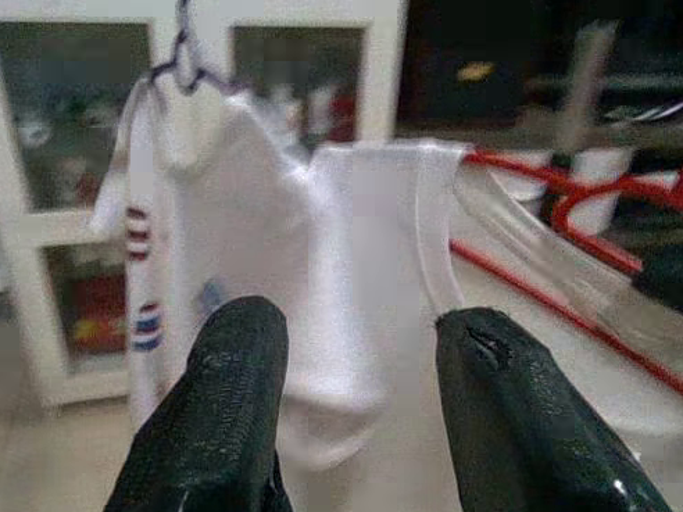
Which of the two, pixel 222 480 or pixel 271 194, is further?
pixel 271 194

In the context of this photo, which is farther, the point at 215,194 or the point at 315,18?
the point at 315,18

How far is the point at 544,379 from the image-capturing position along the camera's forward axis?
0.243 ft

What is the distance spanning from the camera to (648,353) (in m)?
0.28

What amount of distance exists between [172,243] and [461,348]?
1.243 feet

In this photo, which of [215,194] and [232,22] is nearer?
[215,194]

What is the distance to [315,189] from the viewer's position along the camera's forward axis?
1.079 ft

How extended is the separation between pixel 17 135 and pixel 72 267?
305mm

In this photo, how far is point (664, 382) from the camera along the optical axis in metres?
0.28

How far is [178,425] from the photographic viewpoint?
2.54 inches

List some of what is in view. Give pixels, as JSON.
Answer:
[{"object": "purple hanger", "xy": [188, 38]}]

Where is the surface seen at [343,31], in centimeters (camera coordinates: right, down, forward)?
(0.2, -36.9, 94.8)

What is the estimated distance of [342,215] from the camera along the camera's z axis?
0.33 metres

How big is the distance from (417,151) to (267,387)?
25.1 cm

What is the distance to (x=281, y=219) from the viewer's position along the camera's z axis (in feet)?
1.15

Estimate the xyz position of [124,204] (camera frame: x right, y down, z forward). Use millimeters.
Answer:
(-176, -41, 451)

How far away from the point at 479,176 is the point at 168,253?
0.25 m

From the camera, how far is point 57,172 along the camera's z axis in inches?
36.10
